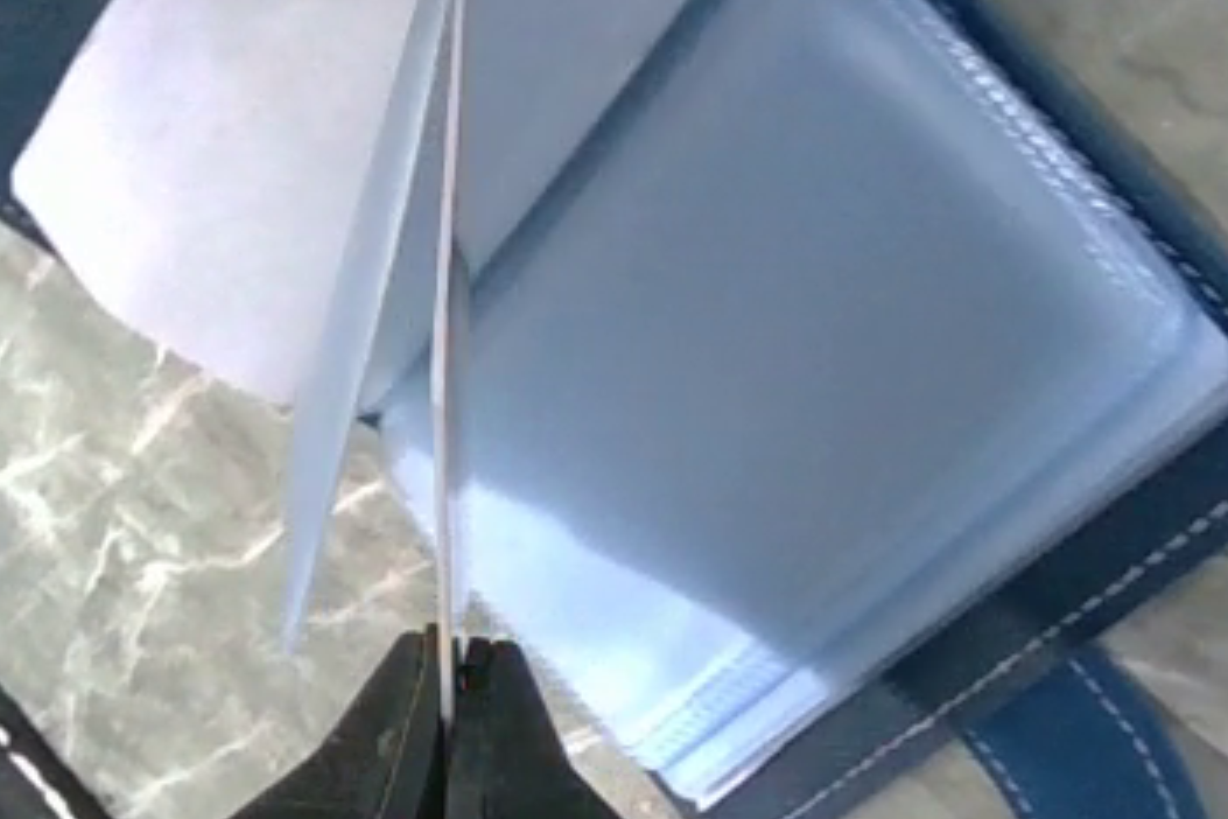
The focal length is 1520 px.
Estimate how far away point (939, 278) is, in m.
0.163
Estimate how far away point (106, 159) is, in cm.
19.0
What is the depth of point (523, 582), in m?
0.206
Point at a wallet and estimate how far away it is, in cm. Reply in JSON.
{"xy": [1061, 470], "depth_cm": 15.9}
